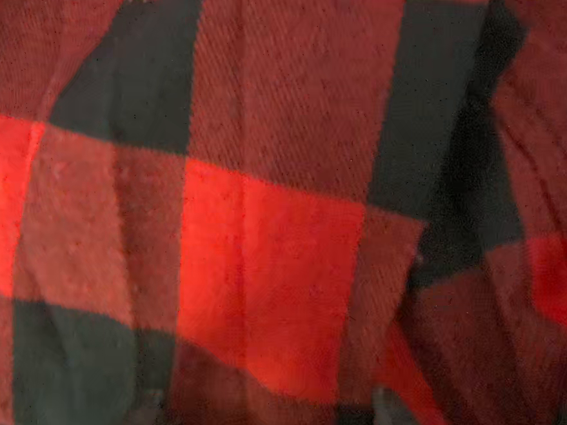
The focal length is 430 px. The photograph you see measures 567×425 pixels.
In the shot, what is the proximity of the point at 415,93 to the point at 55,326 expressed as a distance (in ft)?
0.302

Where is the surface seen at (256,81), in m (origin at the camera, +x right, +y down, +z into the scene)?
(-0.006, -0.026, 0.087)

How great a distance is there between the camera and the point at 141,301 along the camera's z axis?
0.094 meters

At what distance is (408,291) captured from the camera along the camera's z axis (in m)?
0.097

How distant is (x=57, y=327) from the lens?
99 mm

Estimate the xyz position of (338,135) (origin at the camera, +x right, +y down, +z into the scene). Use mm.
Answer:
(11, -15, 87)

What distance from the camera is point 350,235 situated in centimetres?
8.9

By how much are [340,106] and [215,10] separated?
32 millimetres

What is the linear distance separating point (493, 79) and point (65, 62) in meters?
0.101

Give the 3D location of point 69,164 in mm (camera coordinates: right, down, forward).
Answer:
(-48, -11, 95)

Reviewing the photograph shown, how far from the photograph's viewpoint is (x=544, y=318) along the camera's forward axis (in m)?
0.090

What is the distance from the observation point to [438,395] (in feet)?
0.314

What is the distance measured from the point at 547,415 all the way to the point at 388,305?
0.036 meters

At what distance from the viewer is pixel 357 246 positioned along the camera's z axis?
0.089m

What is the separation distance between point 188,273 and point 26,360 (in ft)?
0.148

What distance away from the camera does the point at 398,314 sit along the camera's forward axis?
0.319 feet

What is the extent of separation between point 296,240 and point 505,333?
0.047m

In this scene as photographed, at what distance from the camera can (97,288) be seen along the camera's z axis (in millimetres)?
95
